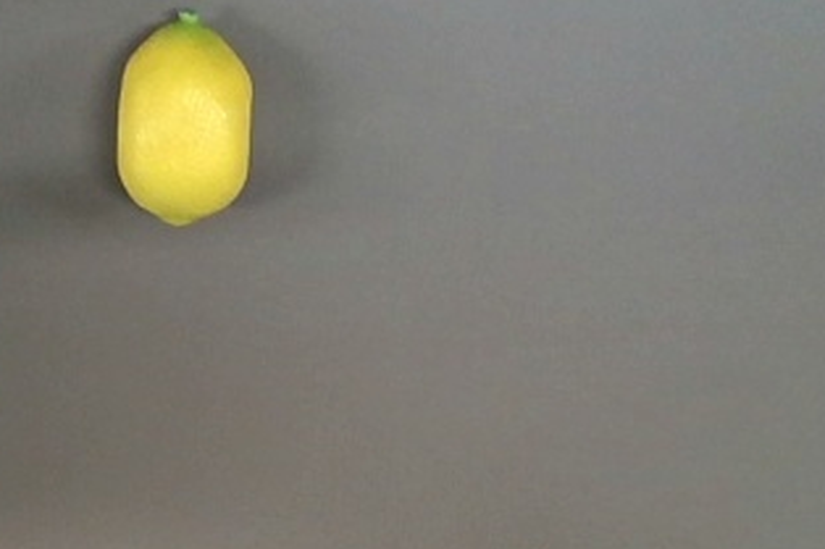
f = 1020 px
### Can I get the width of the lemon? Use cm. Round it.
Roughly 6 cm.

### Please estimate the real-world length of the lemon, taking its longest visible dimension. Use cm. Round it.
Roughly 9 cm.

### What's the camera depth reading for the lemon? Use cm. Round it.
Roughly 42 cm.

